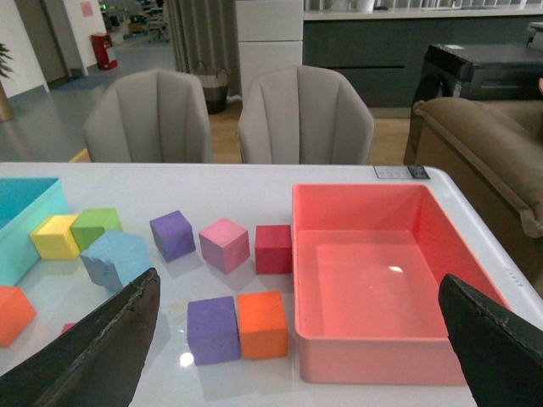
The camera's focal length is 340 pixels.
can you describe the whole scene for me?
colorful blocks are scattered on a white table, with a reddish bin on the right and a teal one at the left edge. two grey chairs sit on the far side of the table and a brown padded seat is off to the right. behind them there's a room with cabinets, a curtain and a red fire extinguisher.
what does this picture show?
a white table with colorful blocks and a couple of plastic bins on it, seen between two dark gripper fingers.
If I'm looking through this camera, how far away is the pink bin at (383, 357), in inches?
Close to 14.6 inches.
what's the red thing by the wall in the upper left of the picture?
a fire extinguisher
From the orange cube at (264, 324), how far is the point at (449, 122), in inches?
Just about 52.3 inches.
Not the pixel distance, the real one: how far is the pink bin at (383, 357) from the purple cube at (213, 329), in inches?
That's roughly 7.9 inches.
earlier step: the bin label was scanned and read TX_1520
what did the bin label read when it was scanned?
the bin label read TX_1520.
